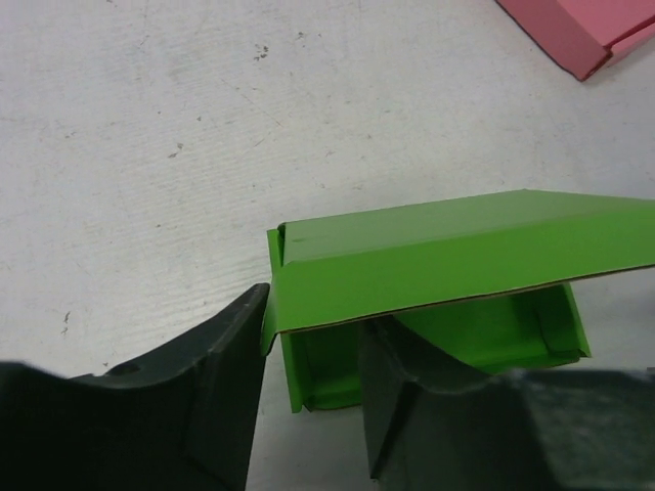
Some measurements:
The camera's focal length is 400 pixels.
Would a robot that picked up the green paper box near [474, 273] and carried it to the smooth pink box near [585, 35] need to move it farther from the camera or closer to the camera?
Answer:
farther
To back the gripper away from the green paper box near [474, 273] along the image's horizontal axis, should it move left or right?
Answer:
left
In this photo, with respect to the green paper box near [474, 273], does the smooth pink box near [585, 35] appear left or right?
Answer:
right
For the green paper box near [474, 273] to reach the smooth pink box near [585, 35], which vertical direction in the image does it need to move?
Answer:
up
